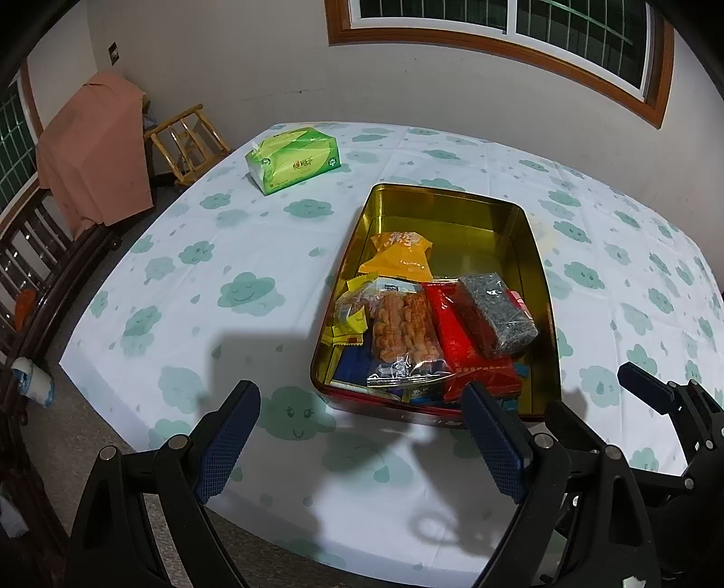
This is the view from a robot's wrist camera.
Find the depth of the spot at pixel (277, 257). 12.1 inches
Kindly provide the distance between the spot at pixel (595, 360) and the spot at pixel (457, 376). 7.0 inches
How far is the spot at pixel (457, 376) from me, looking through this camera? 6.8 inches
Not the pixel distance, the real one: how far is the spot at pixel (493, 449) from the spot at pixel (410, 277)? 7.4 inches
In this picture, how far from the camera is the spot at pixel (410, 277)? 9.9 inches
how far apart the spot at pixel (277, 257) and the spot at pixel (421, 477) 10.4 inches
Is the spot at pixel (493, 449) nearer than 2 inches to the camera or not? No
